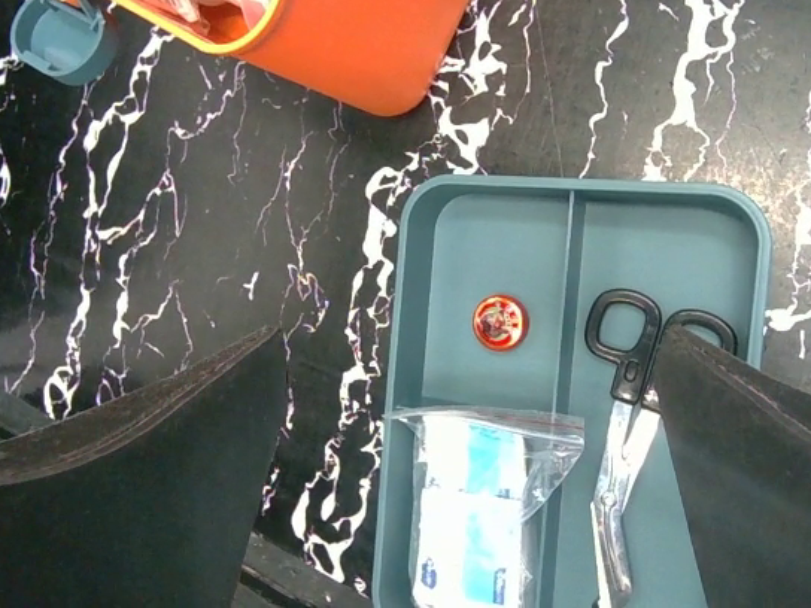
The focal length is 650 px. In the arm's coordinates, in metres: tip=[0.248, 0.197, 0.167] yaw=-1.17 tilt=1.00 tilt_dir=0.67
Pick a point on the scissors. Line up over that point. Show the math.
Scissors: pixel (628, 400)
Where the gripper would land: (598, 320)
Error right in the image ≈ 0.012 m
Error up in the image ≈ -0.035 m
Image right, in the arm's axes = (cos(yaw), sin(yaw)) = (cos(-1.17), sin(-1.17)) = (0.390, -0.921)
Image up, in the arm's axes = (-sin(yaw), cos(yaw)) = (0.921, 0.390)
Move = error right · image right + error up · image up = 0.012 · (0.390, -0.921) + (-0.035) · (0.921, 0.390) = (-0.028, -0.025) m
New position = tip + move = (0.248, 0.197) + (-0.028, -0.025) = (0.220, 0.172) m
Distance to move = √((-0.028)² + (-0.025)²) = 0.038 m
Lined up already (within 0.02 m)? 0.038 ≥ 0.02, so no
